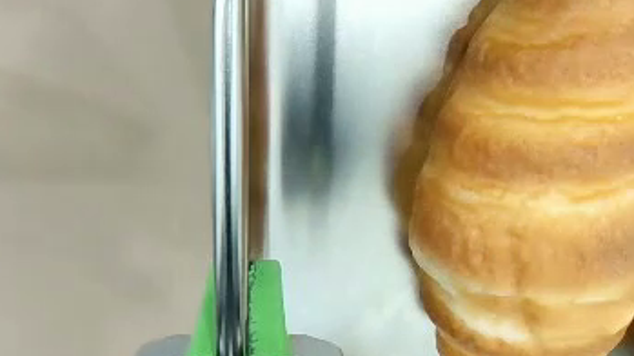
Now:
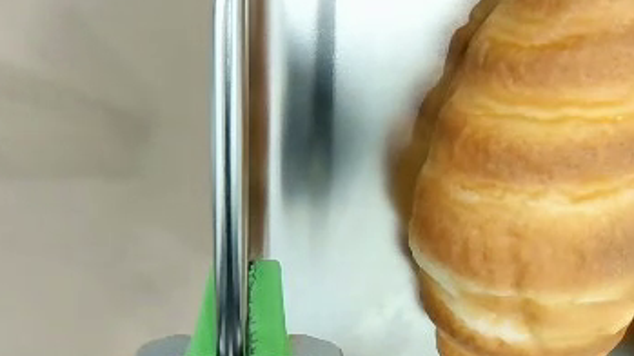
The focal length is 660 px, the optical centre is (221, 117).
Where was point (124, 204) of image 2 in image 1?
[126, 205]
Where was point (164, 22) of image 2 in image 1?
[166, 35]
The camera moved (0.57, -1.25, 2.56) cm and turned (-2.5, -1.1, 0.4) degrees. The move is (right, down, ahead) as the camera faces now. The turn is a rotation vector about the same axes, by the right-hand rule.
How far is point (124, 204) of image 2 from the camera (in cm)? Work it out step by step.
Same point in image 1: (126, 205)
Lens distortion: small
Corrected for the turn = (126, 205) rotated by (2.5, 1.1, -0.4) degrees = (140, 176)
Parallax in y = 176 - 204 = -28 px
Pixels from centre = 176 - 117 = 59 px
Depth = (focal length * move down - pixels from centre * move ahead) / parallax = (660 * (-1.25) - 59 * 2.56) / (-28) = (-825 - 151.04) / (-28) = -976.04 / (-28) = 34.9 cm
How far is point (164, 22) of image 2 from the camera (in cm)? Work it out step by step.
Same point in image 1: (166, 35)
Lens distortion: small
Corrected for the turn = (166, 35) rotated by (2.5, 1.1, -0.4) degrees = (178, 6)
Parallax in y = 6 - 22 = -16 px
Pixels from centre = 6 - 117 = -111 px
Depth = (focal length * move down - pixels from centre * move ahead) / parallax = (660 * (-1.25) - (-111) * 2.56) / (-16) = (-825 - (-284.16)) / (-16) = -540.84 / (-16) = 33.8 cm
